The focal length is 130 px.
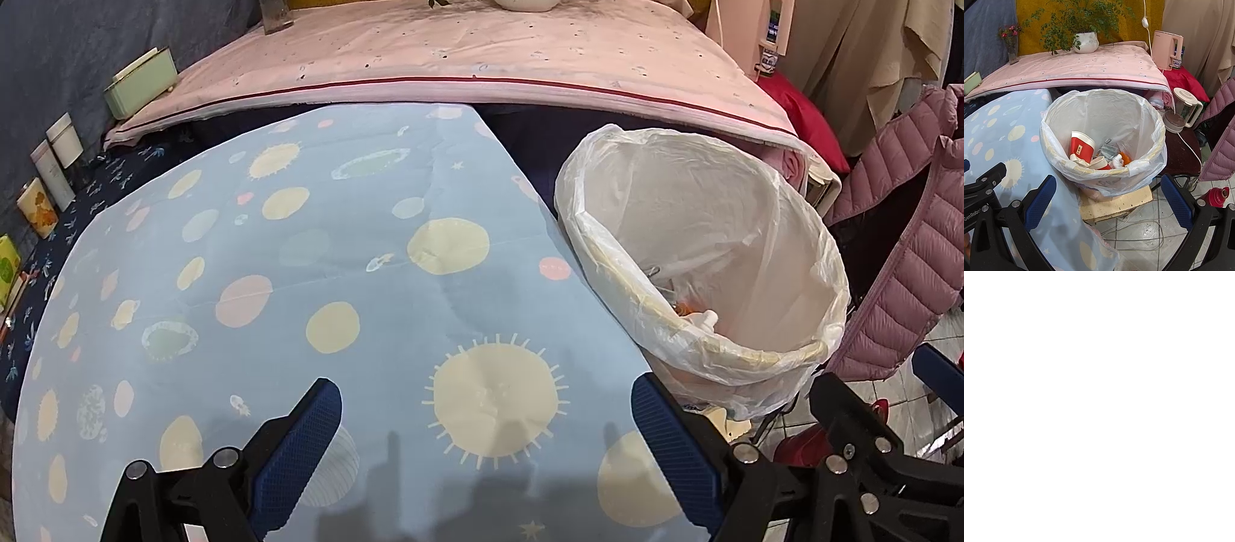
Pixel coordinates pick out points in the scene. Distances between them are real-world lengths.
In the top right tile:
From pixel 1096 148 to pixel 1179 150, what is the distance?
400mm

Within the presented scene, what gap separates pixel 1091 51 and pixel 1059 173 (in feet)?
2.366

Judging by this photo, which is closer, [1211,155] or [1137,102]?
[1137,102]

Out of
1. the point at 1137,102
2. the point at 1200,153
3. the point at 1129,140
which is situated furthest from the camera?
the point at 1200,153

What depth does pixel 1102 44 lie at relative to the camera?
0.812 metres

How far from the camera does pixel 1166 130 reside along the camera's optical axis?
2.023ft

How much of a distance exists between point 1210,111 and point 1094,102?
65.6 cm

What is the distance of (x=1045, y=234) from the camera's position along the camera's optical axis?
0.124 m

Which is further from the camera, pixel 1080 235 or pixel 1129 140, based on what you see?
pixel 1129 140

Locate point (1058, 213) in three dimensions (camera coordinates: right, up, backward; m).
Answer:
(-0.059, -0.107, -0.148)

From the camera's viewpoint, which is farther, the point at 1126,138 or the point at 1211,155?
the point at 1211,155

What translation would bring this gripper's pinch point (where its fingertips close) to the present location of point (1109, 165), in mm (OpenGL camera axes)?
(14, -35, -191)

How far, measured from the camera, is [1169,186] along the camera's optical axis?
8.4 cm

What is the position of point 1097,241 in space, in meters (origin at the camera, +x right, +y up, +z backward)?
(-0.009, -0.230, -0.212)

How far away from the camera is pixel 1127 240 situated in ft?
2.015

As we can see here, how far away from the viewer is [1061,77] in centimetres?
38.9

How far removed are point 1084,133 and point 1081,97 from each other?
0.100 metres

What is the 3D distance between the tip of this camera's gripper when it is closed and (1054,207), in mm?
99

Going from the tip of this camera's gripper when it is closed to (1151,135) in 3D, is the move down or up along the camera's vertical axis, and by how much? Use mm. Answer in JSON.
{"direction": "up", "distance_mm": 42}

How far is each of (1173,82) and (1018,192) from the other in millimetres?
788

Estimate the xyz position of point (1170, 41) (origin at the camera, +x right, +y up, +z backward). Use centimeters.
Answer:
(37.2, 52.5, -48.5)

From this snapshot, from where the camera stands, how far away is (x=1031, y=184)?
0.580ft

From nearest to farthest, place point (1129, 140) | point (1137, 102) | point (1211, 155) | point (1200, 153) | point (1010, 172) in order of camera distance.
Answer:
point (1010, 172) < point (1137, 102) < point (1129, 140) < point (1211, 155) < point (1200, 153)

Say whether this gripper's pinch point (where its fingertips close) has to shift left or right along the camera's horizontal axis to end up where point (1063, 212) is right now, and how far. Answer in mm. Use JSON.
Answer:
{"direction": "left", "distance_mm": 66}

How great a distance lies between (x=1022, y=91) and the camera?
42.5cm

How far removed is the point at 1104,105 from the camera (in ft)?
1.176

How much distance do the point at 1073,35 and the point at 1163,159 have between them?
0.775 m
